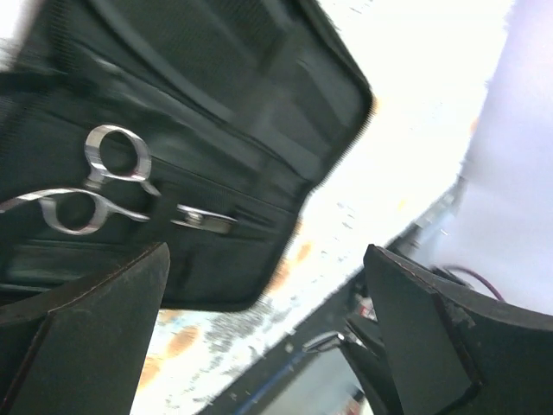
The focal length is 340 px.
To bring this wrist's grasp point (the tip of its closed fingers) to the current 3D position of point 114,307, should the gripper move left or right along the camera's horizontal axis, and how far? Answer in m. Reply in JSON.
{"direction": "left", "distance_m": 0.044}

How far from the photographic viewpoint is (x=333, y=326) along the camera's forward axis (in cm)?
51.2

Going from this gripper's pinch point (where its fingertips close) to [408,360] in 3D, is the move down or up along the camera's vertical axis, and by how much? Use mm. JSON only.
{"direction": "down", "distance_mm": 29}

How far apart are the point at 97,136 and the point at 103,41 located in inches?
1.58

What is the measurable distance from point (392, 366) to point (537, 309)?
783 mm

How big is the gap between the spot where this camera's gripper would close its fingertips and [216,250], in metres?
0.100

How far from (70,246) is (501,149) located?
701 mm

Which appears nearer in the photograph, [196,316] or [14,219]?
[14,219]

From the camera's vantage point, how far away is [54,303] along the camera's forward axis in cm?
8.0

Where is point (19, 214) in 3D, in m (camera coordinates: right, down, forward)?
(-0.107, 0.002, 0.143)

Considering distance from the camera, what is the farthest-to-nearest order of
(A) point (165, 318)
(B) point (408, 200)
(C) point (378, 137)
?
(B) point (408, 200), (C) point (378, 137), (A) point (165, 318)

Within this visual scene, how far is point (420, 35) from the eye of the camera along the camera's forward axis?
0.332m

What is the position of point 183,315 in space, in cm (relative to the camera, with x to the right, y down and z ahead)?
(-6.6, 8.0, 26.0)

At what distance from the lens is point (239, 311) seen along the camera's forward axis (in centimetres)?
28.3

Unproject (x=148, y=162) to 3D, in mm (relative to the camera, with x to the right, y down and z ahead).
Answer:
(-63, -25, 174)

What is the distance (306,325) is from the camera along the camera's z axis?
439mm

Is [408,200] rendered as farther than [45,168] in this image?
Yes

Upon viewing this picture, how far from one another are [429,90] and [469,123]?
22.1cm

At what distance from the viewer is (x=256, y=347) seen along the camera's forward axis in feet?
1.196

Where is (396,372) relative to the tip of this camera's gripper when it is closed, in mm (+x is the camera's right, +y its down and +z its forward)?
(44, 37, -35)

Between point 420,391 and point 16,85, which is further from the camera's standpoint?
point 16,85

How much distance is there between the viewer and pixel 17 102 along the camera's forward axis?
128 mm

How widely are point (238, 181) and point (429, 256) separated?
0.658 m

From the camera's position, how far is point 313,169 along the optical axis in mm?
275

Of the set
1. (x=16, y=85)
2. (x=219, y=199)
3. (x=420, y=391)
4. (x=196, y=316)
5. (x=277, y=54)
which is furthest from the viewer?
(x=196, y=316)

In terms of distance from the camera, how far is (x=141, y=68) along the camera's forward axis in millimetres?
152

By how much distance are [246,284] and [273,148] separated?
11.9 centimetres
